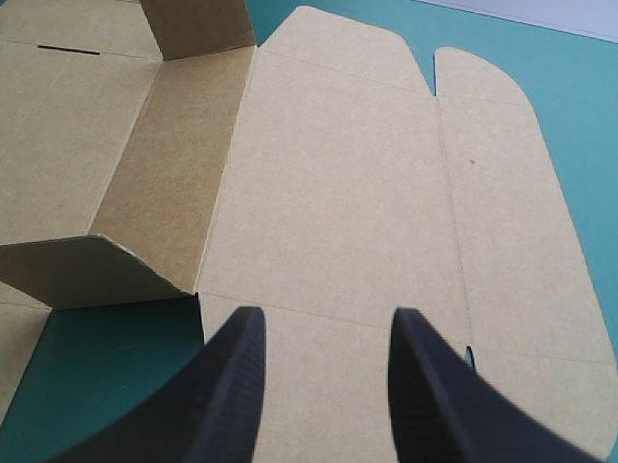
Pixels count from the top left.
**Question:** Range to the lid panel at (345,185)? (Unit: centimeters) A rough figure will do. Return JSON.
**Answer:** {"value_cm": 45}

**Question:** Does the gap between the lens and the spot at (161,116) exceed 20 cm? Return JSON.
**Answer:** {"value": true}

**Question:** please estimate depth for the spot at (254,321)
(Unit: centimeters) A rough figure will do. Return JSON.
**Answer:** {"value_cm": 11}

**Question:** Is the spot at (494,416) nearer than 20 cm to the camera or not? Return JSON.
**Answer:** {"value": true}

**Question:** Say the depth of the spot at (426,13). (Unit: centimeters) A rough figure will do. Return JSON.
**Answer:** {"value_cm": 64}

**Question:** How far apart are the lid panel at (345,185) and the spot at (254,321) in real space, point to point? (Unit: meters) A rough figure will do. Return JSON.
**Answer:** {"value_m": 0.35}

